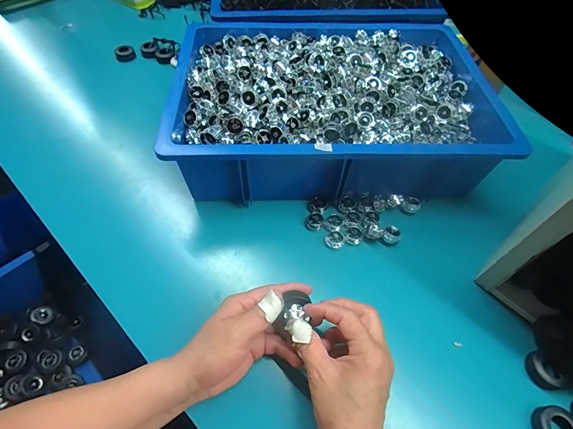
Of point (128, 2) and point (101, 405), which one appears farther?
point (128, 2)

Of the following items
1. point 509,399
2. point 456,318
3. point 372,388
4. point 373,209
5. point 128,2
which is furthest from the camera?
point 128,2

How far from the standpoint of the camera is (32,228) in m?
1.094

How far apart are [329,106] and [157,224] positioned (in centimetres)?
28.8

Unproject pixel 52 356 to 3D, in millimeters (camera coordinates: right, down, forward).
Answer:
(-402, 245, 550)

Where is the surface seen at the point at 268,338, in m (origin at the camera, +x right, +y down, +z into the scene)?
(-0.019, 0.130, 0.336)

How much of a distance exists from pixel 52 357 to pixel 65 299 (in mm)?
116

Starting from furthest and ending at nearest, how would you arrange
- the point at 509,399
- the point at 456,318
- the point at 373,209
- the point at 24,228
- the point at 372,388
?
1. the point at 24,228
2. the point at 373,209
3. the point at 456,318
4. the point at 509,399
5. the point at 372,388

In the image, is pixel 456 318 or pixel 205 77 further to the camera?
pixel 205 77

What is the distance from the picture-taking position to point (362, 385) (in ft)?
0.842

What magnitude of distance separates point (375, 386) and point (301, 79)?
1.350 ft

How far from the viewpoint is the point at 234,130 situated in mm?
403

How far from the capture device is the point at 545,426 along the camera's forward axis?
309 millimetres

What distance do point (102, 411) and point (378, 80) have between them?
1.644 ft

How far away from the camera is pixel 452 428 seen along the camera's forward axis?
12.47 inches

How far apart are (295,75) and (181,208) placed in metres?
0.258

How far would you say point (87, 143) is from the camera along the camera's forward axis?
53.3cm

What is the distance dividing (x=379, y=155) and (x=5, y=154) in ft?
2.049

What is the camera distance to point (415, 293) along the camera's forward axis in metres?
0.397

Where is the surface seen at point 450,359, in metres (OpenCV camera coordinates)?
(0.180, 0.159, 0.352)

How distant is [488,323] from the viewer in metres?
0.385

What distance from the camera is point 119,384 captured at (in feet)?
0.921

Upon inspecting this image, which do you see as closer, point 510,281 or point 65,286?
point 510,281
